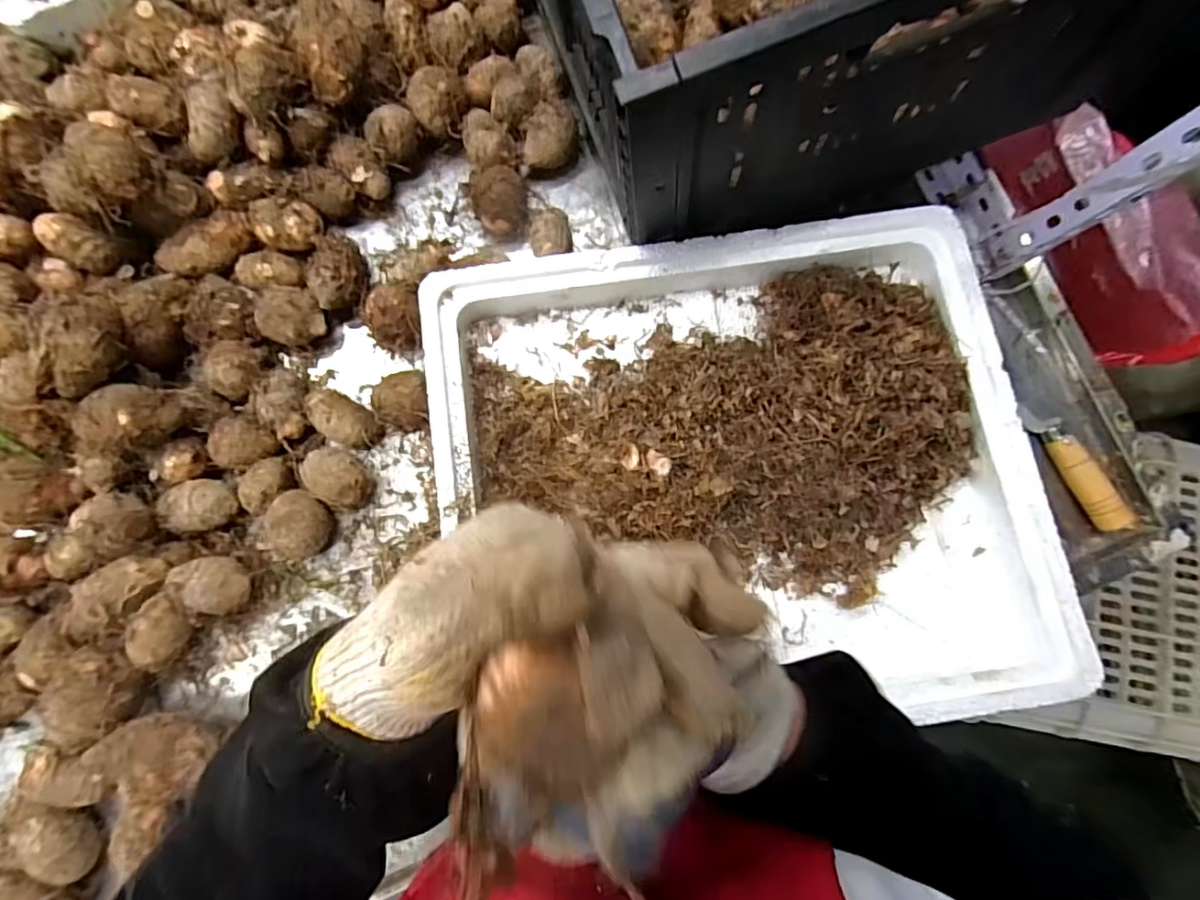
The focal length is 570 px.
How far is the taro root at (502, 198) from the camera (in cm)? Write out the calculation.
Endpoints: (499, 164), (500, 241)
Actual span ≈ 6.6 cm
Span in pixels = √((500 - 499)² + (241 - 164)²) = 77 px
Depth = focal length × actual span / span in pixels = 570 × 6.6 / 77 = 48.9 cm
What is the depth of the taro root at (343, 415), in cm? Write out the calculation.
Endpoints: (304, 398), (378, 442)
Actual span ≈ 7.0 cm
Span in pixels = √((378 - 304)² + (442 - 398)²) = 86 px
Depth = focal length × actual span / span in pixels = 570 × 7.0 / 86 = 46.4 cm
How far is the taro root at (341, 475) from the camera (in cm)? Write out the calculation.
Endpoints: (310, 452), (366, 504)
Actual span ≈ 6.2 cm
Span in pixels = √((366 - 310)² + (504 - 452)²) = 76 px
Depth = focal length × actual span / span in pixels = 570 × 6.2 / 76 = 46.5 cm
